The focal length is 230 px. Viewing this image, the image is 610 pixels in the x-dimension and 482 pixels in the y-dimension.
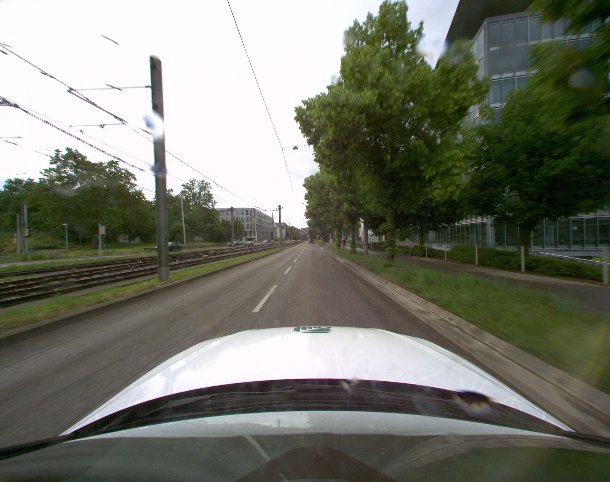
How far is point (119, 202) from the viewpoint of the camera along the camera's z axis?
40.4 meters

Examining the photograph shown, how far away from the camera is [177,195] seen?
63.5 metres

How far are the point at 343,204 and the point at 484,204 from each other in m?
9.19

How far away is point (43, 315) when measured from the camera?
422cm

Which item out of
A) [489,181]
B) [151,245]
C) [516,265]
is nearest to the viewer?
[516,265]

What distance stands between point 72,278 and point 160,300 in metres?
7.99

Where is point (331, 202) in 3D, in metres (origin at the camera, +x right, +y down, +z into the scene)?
(1.93, -3.25, 20.05)

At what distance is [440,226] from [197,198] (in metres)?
66.7

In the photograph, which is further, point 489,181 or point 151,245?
point 151,245

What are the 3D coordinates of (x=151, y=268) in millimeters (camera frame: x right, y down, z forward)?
(-9329, 1666, 13506)

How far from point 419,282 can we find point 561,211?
7.82 metres

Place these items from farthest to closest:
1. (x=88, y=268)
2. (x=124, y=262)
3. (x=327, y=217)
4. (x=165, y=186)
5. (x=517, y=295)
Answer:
(x=327, y=217) > (x=124, y=262) > (x=88, y=268) > (x=165, y=186) > (x=517, y=295)

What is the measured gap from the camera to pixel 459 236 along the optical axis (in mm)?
37622

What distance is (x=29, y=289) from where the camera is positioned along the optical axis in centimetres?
762

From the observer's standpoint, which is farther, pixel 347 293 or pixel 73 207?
pixel 73 207

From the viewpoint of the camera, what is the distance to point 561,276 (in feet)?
25.5

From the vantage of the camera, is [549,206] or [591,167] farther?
[549,206]

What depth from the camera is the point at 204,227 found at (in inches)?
2716

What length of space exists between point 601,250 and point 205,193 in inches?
3150

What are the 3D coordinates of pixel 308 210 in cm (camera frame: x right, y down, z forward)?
(-10, -368, 2881)

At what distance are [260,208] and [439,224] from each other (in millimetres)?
27141

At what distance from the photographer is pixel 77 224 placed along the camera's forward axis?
3823 cm

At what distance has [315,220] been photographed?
59.9 metres
